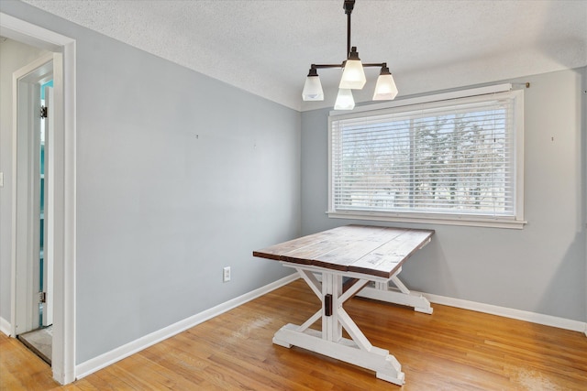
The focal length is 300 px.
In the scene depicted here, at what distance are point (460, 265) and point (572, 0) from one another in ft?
7.01

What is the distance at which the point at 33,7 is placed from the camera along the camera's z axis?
1.61 meters

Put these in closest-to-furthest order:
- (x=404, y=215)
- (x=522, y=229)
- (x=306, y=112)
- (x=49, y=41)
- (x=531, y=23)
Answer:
1. (x=49, y=41)
2. (x=531, y=23)
3. (x=522, y=229)
4. (x=404, y=215)
5. (x=306, y=112)

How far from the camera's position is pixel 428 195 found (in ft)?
9.93

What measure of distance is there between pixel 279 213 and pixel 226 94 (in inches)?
56.6

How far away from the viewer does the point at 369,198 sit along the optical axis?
11.1ft

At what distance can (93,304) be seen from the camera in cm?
185

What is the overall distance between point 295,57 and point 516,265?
271cm

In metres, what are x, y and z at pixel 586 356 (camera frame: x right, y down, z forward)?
(1.99, 1.09, 2.02)

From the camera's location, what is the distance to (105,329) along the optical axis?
1.92m

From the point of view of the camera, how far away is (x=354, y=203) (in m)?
3.49

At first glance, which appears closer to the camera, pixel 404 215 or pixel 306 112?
pixel 404 215

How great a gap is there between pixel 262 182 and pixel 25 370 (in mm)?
2286

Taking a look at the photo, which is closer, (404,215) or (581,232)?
(581,232)

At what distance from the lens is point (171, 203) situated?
2303 millimetres

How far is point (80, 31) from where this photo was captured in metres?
1.78

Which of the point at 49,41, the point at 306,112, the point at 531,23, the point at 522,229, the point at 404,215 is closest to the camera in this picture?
the point at 49,41

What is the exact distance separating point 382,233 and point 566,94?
6.08 feet

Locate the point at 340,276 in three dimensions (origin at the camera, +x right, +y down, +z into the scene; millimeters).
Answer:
(316, 545, 1995)

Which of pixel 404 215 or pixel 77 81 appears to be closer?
pixel 77 81

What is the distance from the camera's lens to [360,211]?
11.3 ft

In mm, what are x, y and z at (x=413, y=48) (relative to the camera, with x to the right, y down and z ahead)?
(1010, -1246, 2520)

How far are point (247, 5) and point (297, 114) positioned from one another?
186 cm
